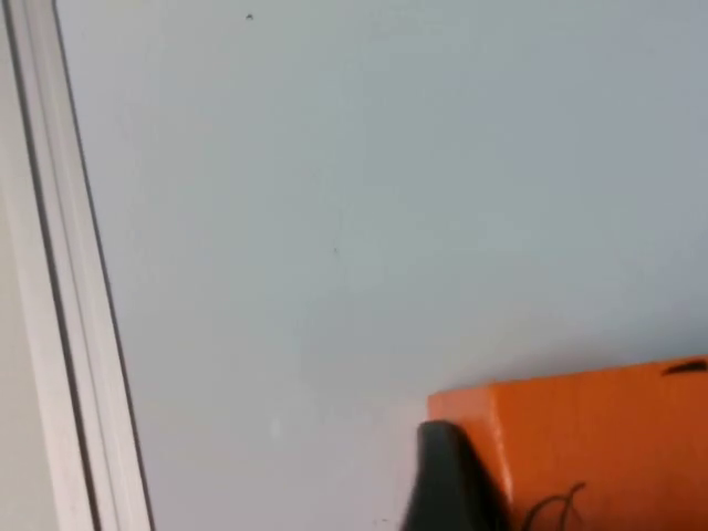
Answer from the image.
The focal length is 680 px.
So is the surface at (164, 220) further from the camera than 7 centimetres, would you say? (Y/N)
Y
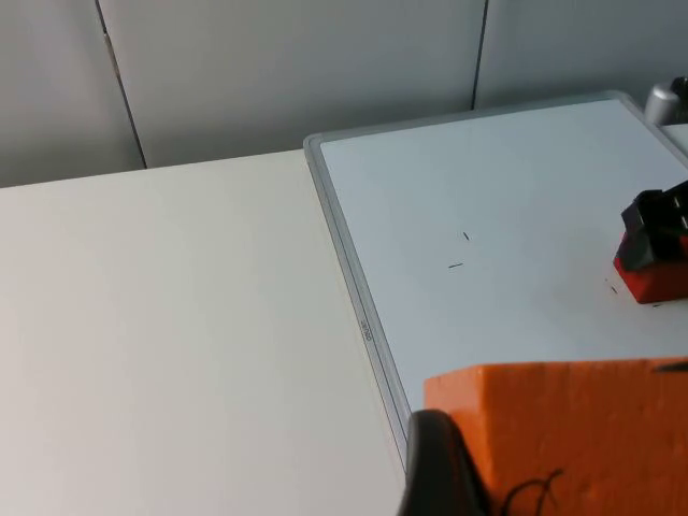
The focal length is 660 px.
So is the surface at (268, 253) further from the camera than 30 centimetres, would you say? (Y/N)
Y
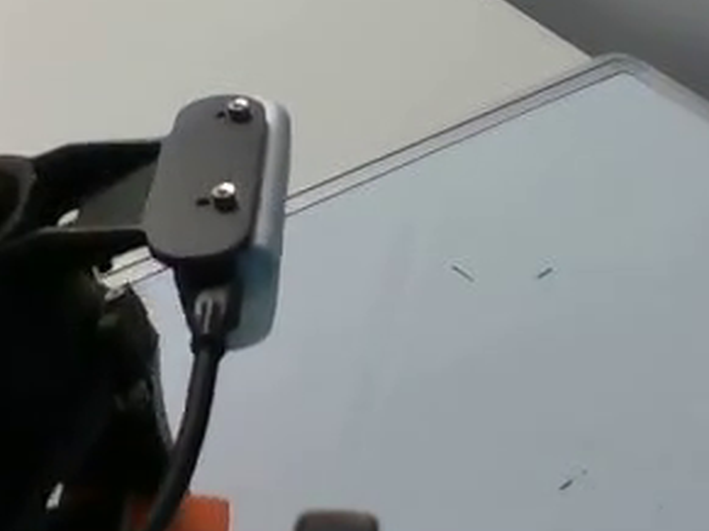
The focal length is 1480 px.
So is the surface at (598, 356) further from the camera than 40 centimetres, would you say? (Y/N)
Y
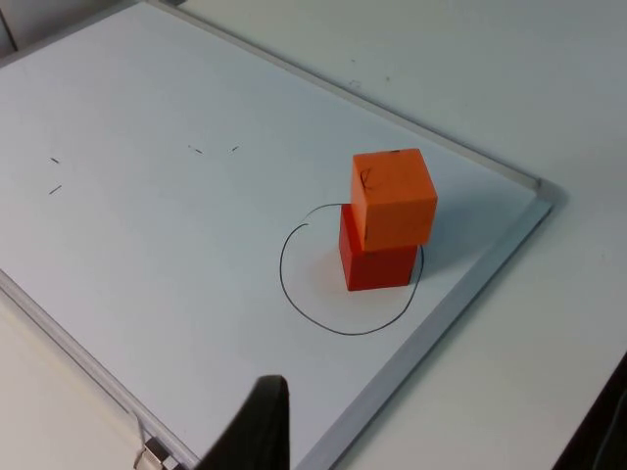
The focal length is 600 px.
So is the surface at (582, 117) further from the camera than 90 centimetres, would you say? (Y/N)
N
